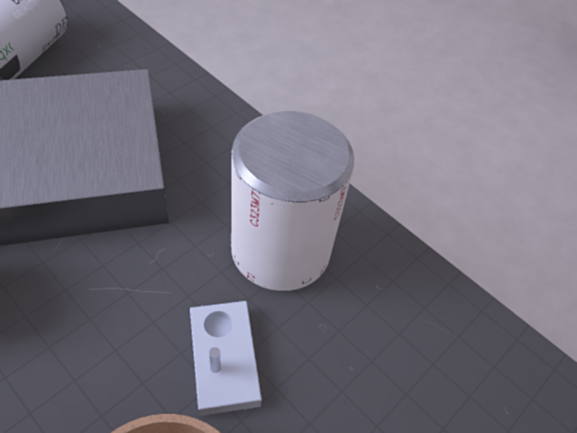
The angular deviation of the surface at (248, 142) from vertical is 90 deg.
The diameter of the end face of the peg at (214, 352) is 0.7 cm.
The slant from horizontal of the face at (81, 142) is 0 deg.
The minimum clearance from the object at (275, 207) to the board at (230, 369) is 1.9 cm.
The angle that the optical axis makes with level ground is 53 deg.
